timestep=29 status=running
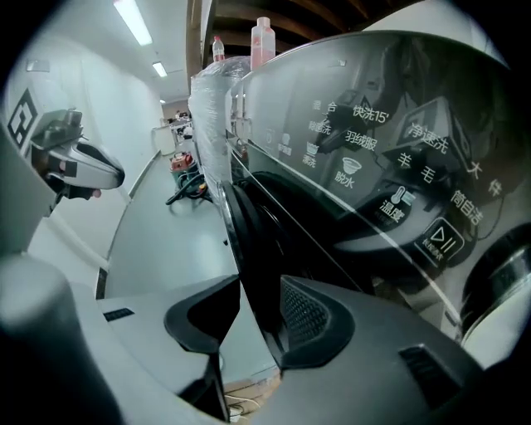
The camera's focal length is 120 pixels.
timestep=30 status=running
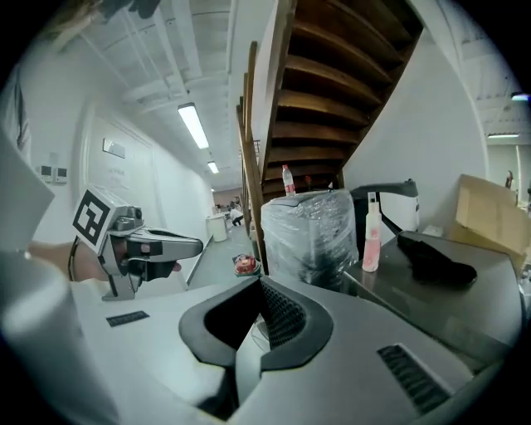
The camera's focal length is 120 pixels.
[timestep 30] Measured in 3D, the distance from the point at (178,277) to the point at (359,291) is 1.936 m.
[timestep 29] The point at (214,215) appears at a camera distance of 1.118 m.
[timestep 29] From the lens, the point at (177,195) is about 1.002 m away.
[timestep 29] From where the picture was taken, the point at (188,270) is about 0.750 m away.
